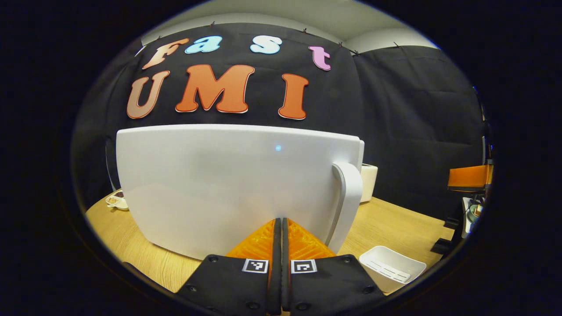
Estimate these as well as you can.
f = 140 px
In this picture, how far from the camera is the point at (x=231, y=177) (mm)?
129
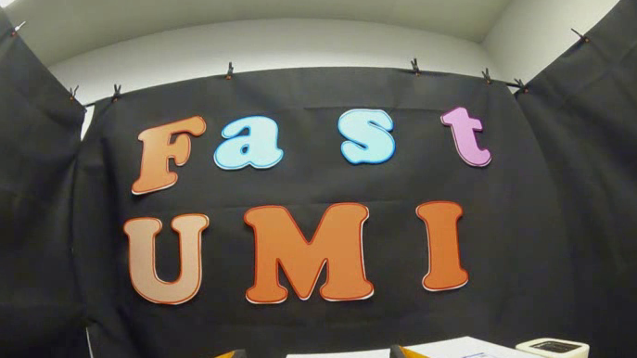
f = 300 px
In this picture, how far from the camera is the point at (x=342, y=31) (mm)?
2128
